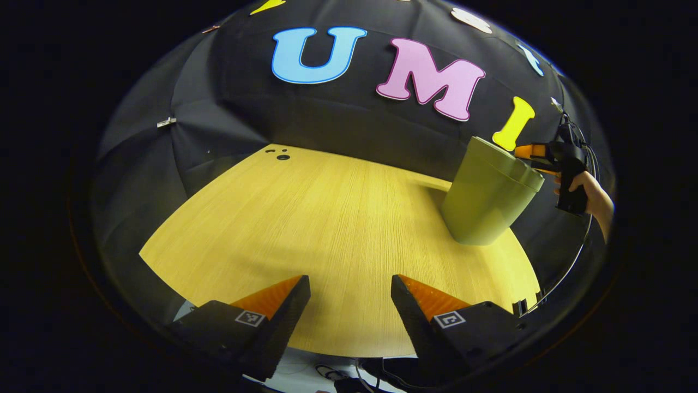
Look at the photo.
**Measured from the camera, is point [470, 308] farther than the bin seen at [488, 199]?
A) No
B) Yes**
A)

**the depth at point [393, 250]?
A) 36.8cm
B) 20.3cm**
A)

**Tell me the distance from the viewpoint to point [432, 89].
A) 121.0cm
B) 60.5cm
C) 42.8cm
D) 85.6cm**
C)

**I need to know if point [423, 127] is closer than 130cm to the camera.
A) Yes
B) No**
A)

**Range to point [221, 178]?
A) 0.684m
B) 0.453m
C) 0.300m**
B)

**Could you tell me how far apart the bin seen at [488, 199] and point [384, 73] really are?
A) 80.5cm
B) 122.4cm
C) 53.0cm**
C)

